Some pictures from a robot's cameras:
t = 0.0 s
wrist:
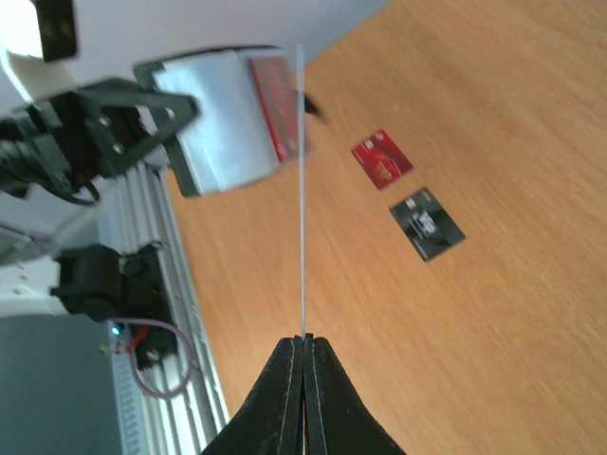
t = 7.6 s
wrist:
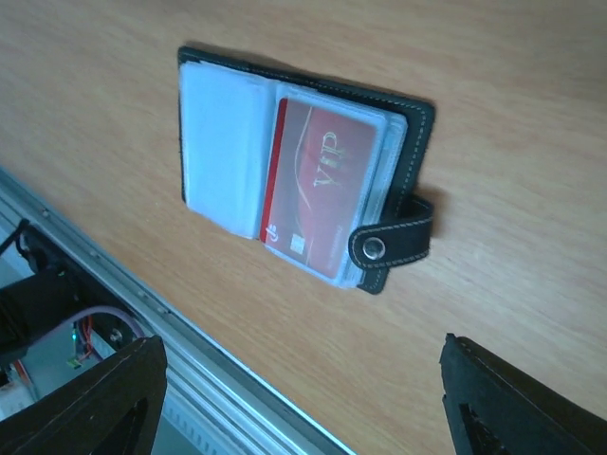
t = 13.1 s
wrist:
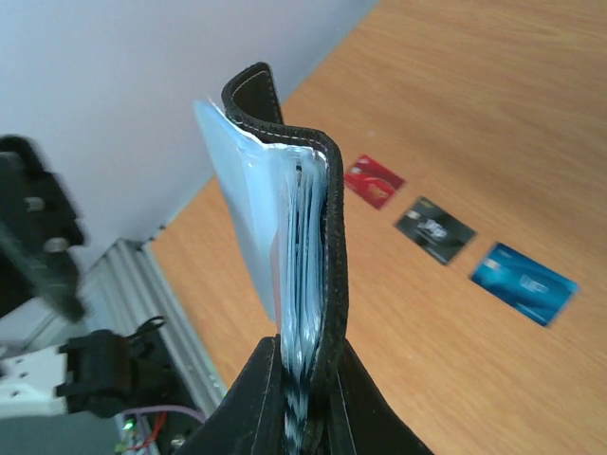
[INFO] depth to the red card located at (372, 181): 20.4 inches
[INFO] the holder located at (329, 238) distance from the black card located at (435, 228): 15.5 inches
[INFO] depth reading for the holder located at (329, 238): 3.3 inches
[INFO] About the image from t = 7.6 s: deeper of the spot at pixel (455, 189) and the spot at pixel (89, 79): the spot at pixel (89, 79)
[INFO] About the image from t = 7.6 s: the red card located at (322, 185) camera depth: 7.4 inches
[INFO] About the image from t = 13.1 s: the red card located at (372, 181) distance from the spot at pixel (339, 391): 18.5 inches
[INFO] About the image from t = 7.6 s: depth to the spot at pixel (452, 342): 3.5 inches
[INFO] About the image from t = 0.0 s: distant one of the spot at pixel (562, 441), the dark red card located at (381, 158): the dark red card located at (381, 158)
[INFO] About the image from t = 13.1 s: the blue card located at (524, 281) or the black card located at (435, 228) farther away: the black card
